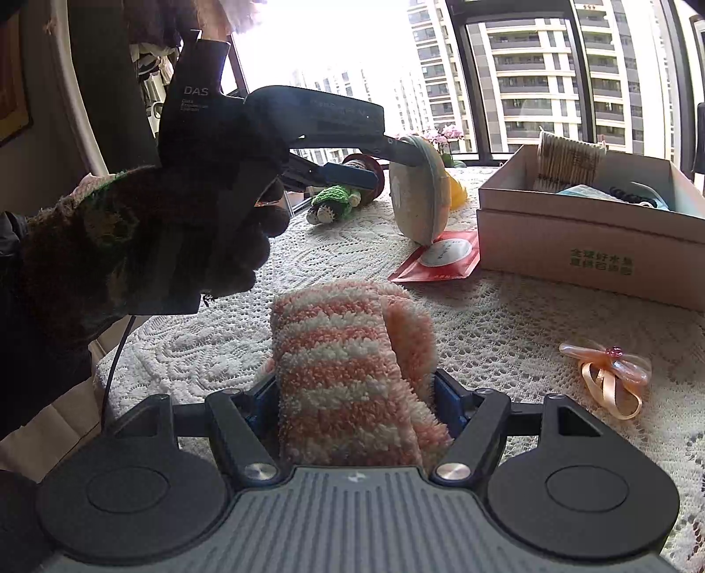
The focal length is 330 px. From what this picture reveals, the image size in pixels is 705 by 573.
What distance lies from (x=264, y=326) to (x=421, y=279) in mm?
135

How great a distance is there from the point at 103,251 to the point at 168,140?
73 mm

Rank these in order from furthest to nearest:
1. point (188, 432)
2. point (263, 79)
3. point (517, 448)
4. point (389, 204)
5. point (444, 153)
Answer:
point (263, 79)
point (444, 153)
point (389, 204)
point (517, 448)
point (188, 432)

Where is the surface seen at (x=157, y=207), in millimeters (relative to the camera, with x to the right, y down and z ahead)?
(-111, -50, 156)

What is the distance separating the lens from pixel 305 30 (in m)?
1.861

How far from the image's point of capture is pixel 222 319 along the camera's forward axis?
29.6cm

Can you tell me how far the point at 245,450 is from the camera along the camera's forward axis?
0.068 metres

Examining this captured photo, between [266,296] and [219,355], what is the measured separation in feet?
0.275

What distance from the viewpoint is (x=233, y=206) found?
177 mm

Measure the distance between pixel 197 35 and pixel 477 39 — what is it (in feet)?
6.477

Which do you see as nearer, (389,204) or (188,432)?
(188,432)

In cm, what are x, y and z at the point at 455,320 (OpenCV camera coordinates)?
(6.7, 1.6, 21.5)

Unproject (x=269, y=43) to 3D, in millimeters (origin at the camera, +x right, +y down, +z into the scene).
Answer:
(-717, -2110, 2078)

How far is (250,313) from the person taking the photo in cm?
29.3

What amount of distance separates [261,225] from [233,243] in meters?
0.025

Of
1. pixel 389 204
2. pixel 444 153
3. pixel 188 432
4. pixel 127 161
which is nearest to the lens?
pixel 188 432

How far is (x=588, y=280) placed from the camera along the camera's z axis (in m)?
0.195

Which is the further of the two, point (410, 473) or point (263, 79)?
point (263, 79)

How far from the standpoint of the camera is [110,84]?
87.6 centimetres

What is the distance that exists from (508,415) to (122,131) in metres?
1.476

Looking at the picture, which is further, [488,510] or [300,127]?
[300,127]

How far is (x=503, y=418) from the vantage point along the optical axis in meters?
0.083

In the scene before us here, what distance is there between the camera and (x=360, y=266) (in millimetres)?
313
